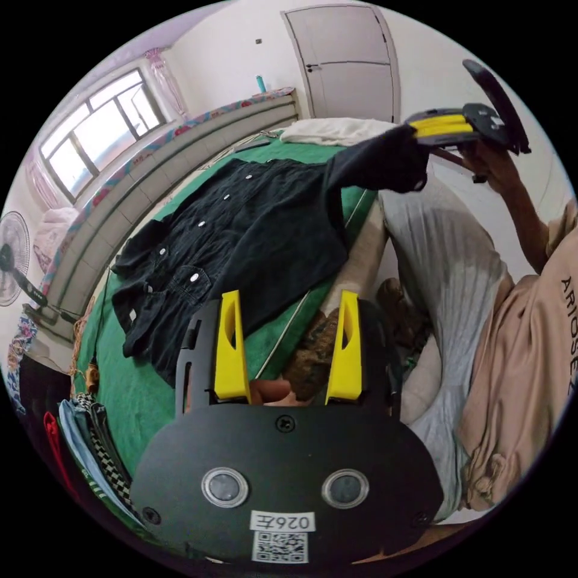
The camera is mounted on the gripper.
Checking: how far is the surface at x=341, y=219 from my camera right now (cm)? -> About 27.5 centimeters
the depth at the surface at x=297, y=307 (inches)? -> About 9.9 inches
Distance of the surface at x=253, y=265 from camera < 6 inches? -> No
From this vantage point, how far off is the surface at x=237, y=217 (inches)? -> About 15.5 inches
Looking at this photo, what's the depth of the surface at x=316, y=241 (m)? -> About 0.282 meters
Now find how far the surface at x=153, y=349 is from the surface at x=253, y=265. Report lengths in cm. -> About 25.5 centimeters
